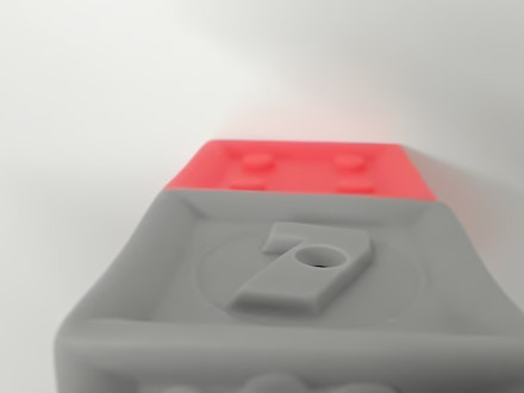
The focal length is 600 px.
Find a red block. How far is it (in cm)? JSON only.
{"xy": [378, 170], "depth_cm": 14.5}
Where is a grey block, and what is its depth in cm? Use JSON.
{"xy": [266, 337], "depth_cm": 6.9}
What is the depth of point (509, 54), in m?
0.158
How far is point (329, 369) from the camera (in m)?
0.069
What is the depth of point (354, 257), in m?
0.089
